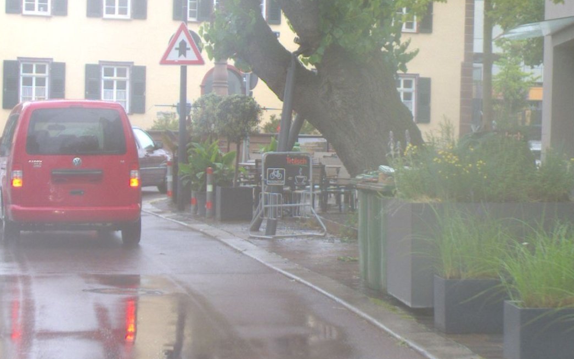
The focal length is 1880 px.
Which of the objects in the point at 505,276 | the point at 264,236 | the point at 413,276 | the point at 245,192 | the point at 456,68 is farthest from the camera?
the point at 456,68

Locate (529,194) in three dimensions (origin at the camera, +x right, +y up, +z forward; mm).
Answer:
(1940, -118, 15115)

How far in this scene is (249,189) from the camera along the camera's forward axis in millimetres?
28452

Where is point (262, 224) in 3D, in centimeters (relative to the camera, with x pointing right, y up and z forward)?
(-35, -63, 2646)

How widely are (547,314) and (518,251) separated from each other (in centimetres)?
253

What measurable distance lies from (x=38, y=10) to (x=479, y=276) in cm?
4775

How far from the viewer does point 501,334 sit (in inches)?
539

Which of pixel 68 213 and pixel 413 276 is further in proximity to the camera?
pixel 68 213

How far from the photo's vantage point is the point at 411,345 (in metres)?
13.3

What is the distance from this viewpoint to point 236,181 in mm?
30080

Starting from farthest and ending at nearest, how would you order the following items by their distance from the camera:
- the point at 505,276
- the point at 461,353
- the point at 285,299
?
the point at 285,299, the point at 505,276, the point at 461,353

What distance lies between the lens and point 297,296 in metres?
17.2

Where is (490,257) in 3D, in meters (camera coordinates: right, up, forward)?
(1.50, -0.57, 13.88)

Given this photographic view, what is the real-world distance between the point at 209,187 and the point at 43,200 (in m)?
7.63

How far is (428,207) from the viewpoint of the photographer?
14897mm

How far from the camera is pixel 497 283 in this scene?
13665 mm

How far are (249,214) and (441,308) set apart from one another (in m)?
13.5

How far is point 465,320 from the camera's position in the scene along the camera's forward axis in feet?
45.0

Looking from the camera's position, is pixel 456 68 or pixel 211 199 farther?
pixel 456 68

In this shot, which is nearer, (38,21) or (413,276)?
(413,276)

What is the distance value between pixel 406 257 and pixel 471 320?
2350 mm

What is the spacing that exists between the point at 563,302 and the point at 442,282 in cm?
353

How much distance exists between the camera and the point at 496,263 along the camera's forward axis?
13.9 metres
